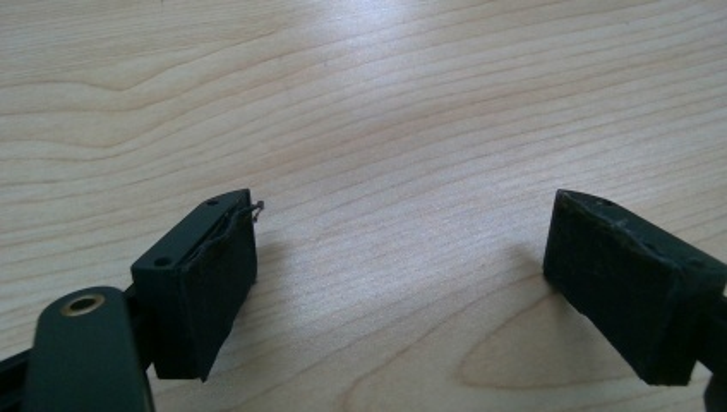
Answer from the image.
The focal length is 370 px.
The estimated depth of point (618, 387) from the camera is 8.8 cm.
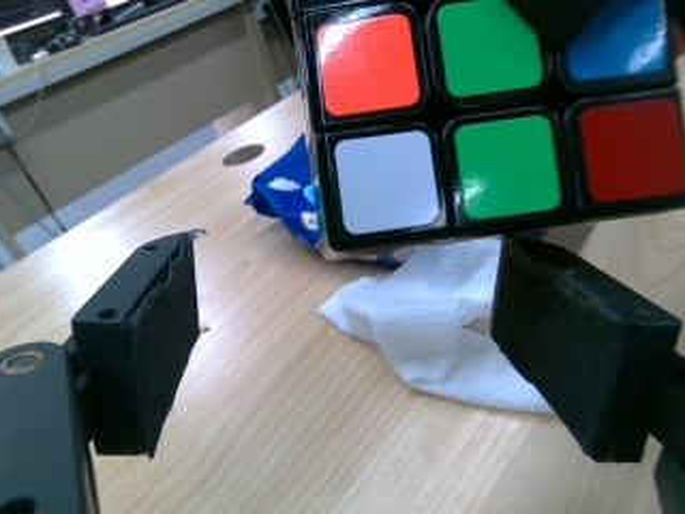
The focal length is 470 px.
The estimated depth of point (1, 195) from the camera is 129.2 cm.
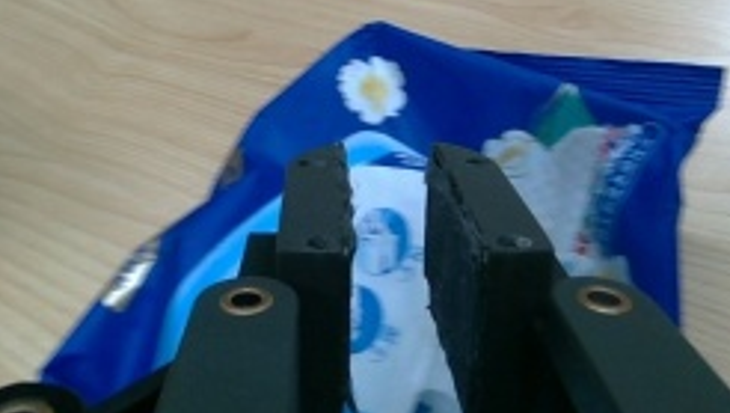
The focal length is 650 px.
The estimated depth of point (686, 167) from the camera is 21.7 cm.
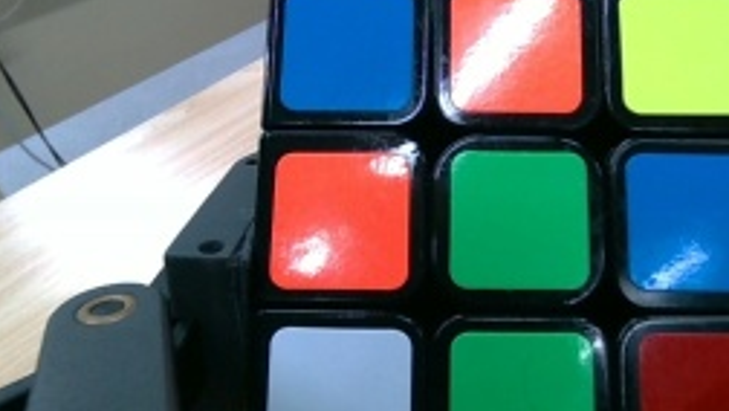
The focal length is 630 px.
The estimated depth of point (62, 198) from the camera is 45.3 cm.
